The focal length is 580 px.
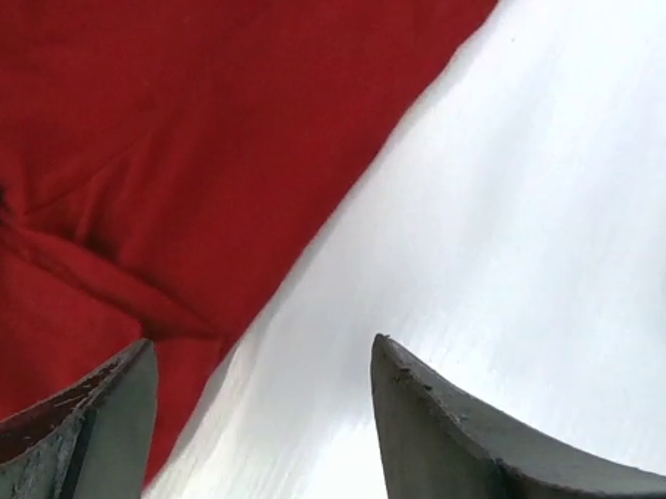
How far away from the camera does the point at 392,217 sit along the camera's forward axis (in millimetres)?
225

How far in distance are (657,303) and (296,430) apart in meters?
0.144

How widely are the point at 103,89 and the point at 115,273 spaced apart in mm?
73

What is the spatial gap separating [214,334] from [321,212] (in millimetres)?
61

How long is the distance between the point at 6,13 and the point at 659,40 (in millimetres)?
252

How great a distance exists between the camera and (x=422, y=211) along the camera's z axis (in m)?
0.226

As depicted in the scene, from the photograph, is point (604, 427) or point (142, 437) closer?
point (142, 437)

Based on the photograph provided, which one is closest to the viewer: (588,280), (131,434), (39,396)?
(131,434)

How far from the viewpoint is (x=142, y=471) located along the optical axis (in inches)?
4.86

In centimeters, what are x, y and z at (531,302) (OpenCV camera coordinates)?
(7.4, 2.0, 22.4)

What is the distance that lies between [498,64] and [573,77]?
1.13 inches

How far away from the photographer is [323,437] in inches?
8.60

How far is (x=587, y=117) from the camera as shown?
0.756 ft

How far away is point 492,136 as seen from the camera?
229mm

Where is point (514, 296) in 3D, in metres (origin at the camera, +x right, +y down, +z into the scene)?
(0.068, 0.018, 0.224)

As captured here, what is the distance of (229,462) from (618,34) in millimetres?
222

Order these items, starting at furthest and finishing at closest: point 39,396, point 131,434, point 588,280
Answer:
point 588,280 > point 39,396 > point 131,434

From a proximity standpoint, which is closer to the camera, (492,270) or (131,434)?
(131,434)

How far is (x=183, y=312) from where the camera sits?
0.207 meters

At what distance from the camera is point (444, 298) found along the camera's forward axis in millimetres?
224

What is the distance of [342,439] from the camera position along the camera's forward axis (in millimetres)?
219

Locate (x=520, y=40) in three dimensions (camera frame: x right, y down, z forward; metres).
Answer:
(0.072, -0.080, 0.232)
